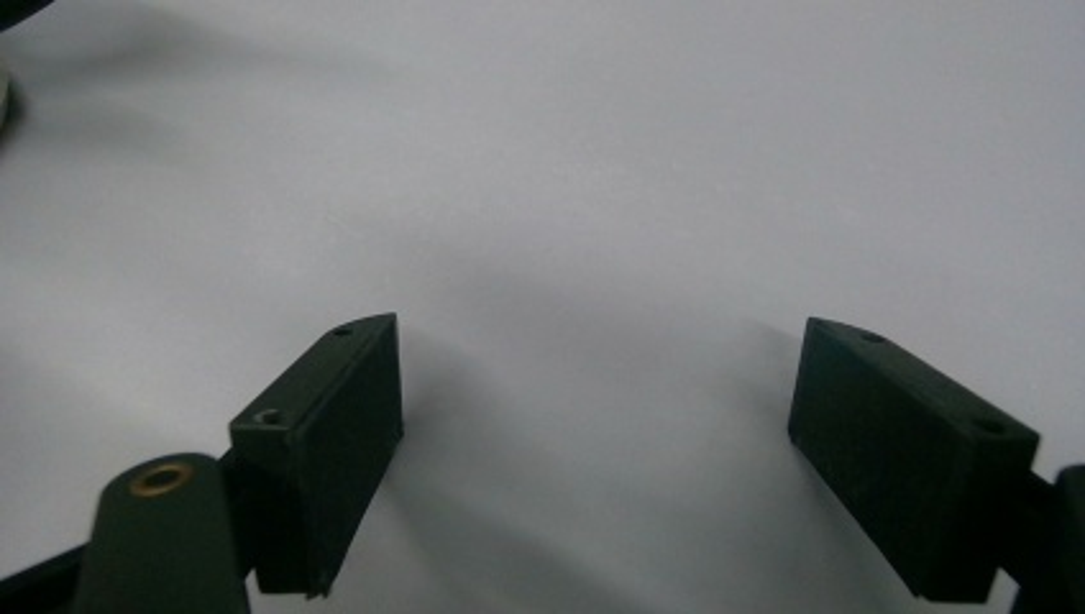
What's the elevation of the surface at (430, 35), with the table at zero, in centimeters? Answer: 0.0
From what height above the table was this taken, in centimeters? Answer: 10.0
